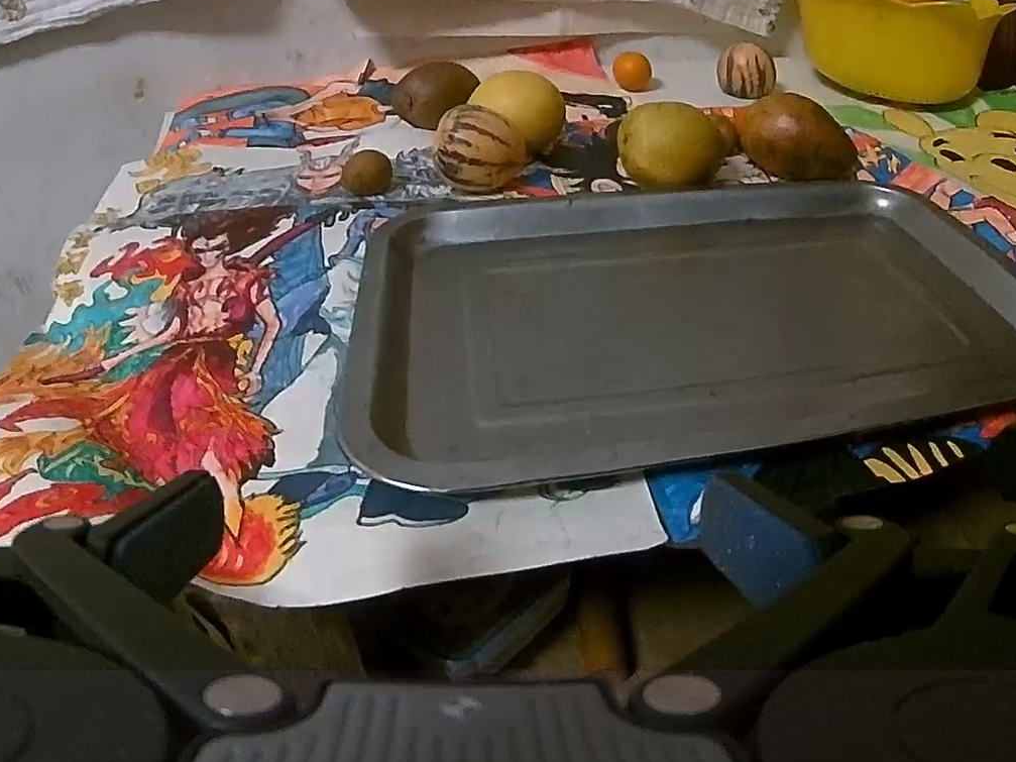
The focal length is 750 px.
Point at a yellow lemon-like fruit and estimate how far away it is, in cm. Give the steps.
Pixel: (519, 95)
Edge pixels: (489, 76), (560, 130)
Span in the image = sqrt((560 - 489)^2 + (130 - 76)^2) = 89 px
Real span ≈ 5.7 cm
Depth = focal length * real span / span in the image = 750 * 5.7 / 89 = 48.0 cm
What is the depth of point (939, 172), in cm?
40.9
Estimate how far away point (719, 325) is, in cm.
30.3
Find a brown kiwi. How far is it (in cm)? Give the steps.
Pixel: (435, 86)
Edge pixels: (403, 119), (459, 64)
Span in the image = sqrt((459 - 403)^2 + (119 - 64)^2) = 78 px
Real span ≈ 5.7 cm
Depth = focal length * real span / span in the image = 750 * 5.7 / 78 = 54.8 cm
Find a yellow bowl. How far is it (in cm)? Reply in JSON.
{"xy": [922, 53], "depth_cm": 49.2}
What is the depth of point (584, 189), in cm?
43.6
